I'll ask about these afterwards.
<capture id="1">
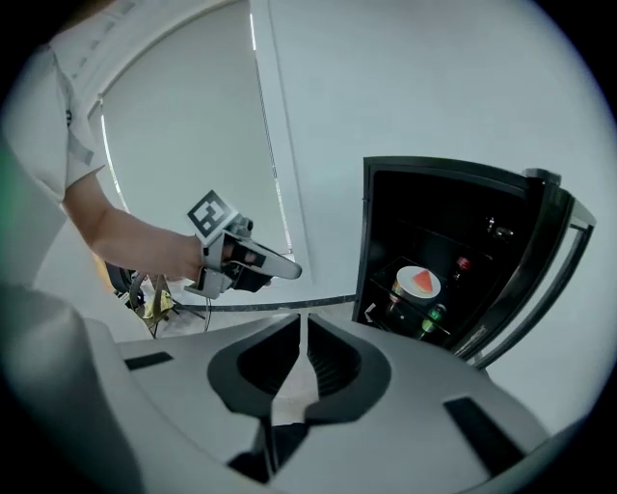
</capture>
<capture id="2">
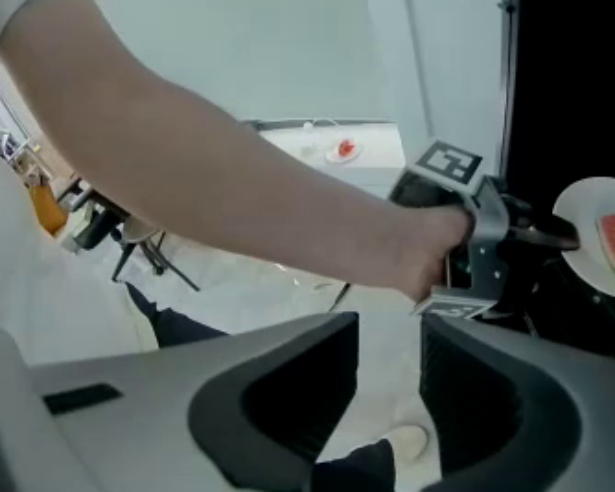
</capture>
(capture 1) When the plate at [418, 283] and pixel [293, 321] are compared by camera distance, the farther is the plate at [418, 283].
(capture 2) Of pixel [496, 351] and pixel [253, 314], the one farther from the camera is pixel [253, 314].
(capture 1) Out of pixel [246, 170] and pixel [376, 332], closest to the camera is pixel [376, 332].
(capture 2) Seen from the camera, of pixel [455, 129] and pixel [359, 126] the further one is pixel [359, 126].
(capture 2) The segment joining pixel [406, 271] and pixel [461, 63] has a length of 56.8 cm.
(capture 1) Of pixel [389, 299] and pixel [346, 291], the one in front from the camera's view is pixel [389, 299].
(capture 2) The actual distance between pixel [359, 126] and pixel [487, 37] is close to 61.9 cm.
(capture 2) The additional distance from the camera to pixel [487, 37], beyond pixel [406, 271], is 19.2 cm.
